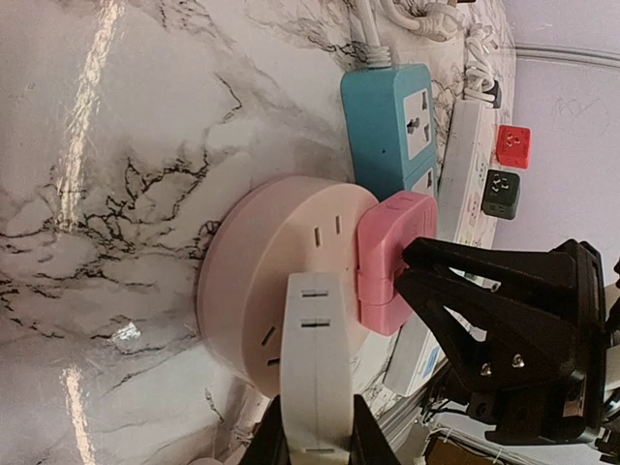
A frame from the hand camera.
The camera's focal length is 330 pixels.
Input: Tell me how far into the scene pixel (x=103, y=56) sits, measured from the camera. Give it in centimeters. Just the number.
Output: 7
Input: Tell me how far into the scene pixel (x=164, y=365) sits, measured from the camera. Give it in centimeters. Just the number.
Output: 11
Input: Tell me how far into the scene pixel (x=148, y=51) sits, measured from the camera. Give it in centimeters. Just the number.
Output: 8
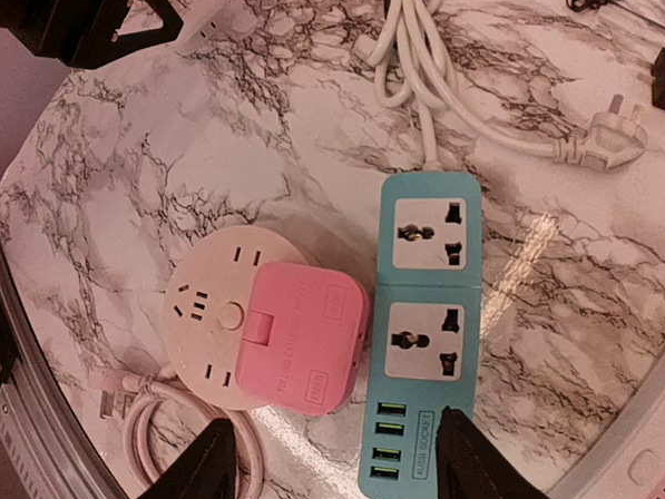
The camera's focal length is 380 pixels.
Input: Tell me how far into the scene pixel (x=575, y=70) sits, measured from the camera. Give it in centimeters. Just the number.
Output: 20
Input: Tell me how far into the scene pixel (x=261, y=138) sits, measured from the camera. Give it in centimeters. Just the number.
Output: 25
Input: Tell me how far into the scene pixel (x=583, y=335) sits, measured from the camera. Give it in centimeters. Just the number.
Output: 17
